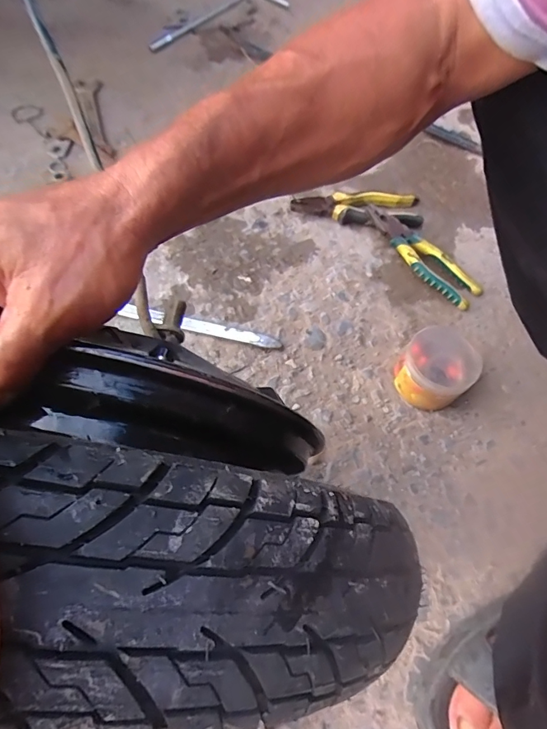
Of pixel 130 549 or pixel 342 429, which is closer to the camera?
pixel 130 549

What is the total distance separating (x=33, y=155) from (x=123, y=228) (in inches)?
25.07

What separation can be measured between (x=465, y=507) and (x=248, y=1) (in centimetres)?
101.0

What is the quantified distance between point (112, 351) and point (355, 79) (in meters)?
0.209

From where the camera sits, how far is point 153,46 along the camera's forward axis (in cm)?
82.3

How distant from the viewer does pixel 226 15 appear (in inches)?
33.72

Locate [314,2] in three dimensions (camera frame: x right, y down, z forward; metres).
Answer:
(0.087, -0.765, 0.909)

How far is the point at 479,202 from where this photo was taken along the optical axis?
2.191 ft

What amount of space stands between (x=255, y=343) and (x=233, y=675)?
1.494 ft

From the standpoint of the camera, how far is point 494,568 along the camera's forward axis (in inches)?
18.15

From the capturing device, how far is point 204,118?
0.216 meters

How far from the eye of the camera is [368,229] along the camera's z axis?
25.18 inches

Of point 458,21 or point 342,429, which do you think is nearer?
point 458,21

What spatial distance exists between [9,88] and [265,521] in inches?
35.24

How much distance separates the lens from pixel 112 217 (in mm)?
193

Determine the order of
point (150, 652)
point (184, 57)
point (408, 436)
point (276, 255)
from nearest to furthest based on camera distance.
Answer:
point (150, 652), point (408, 436), point (276, 255), point (184, 57)

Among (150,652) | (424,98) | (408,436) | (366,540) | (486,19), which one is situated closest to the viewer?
(150,652)

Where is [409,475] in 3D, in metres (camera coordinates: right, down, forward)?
(0.157, 0.128, 0.498)

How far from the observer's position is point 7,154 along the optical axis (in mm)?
700

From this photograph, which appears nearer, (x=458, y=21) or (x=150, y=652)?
(x=150, y=652)

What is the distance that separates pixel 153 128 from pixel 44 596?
34.25 inches

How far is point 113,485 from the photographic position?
0.397ft

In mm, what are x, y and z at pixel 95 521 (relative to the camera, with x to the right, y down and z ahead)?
(-47, 41, 113)
